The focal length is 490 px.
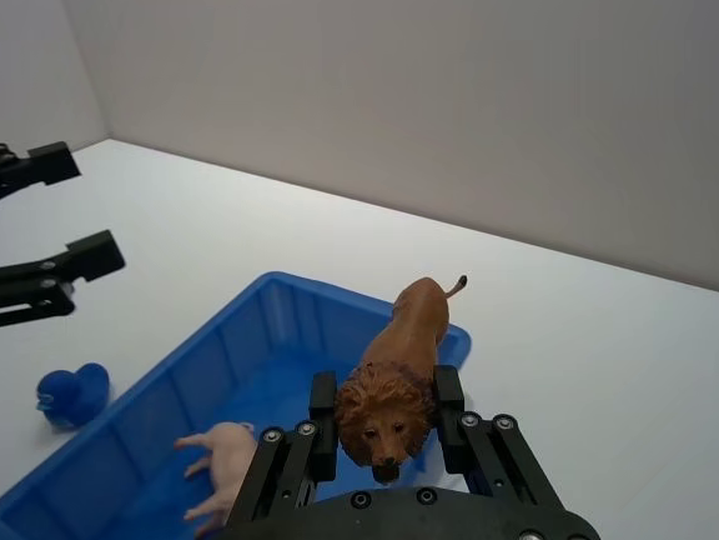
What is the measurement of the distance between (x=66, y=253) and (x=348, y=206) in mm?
451

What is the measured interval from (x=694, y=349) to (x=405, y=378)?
1.185 ft

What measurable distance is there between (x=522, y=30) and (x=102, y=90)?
0.71 metres

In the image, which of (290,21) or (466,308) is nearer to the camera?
(466,308)

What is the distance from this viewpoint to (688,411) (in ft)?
1.17

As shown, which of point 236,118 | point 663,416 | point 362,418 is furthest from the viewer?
point 236,118

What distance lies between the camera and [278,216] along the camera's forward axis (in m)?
0.63

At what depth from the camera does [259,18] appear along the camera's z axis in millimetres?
591

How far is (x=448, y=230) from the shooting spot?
22.71 inches

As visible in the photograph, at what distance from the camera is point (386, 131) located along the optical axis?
582mm

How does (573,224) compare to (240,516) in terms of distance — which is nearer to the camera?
(240,516)

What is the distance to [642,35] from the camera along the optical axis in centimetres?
39.7

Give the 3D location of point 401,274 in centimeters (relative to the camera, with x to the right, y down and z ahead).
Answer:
(4.4, 0.4, 51.4)

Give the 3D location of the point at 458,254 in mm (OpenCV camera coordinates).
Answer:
(109, -17, 537)

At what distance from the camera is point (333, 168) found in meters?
0.66

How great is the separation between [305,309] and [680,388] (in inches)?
11.82

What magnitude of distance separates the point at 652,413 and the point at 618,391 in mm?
26

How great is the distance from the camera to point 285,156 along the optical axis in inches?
27.30

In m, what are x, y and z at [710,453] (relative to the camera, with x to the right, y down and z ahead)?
(0.239, 0.125, 0.328)

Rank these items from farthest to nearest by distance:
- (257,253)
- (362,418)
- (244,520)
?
(257,253)
(362,418)
(244,520)

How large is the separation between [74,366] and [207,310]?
12.2 centimetres

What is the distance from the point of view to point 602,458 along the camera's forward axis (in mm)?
330

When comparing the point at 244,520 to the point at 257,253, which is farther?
the point at 257,253
